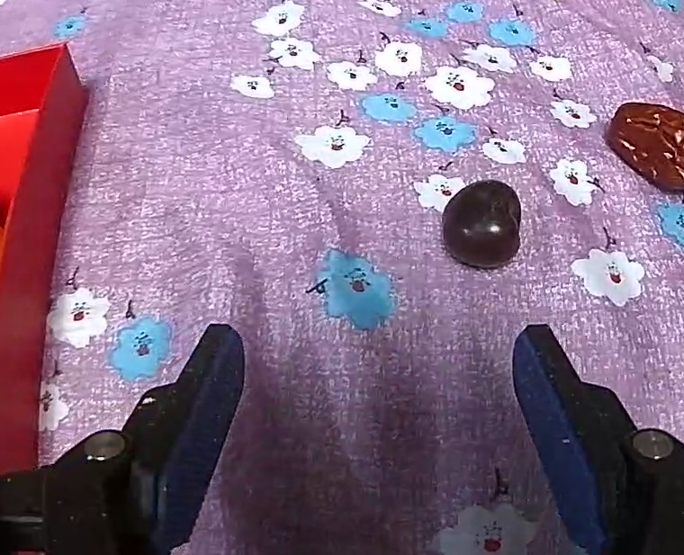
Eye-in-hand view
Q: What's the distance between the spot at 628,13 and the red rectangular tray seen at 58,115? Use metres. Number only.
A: 0.279
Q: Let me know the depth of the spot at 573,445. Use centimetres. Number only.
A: 7.9
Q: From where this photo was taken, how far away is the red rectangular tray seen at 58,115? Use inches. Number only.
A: 8.0
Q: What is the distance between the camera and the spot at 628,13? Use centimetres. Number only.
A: 23.4
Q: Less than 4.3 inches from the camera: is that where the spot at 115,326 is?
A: No
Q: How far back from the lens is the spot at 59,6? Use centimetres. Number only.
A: 29.0
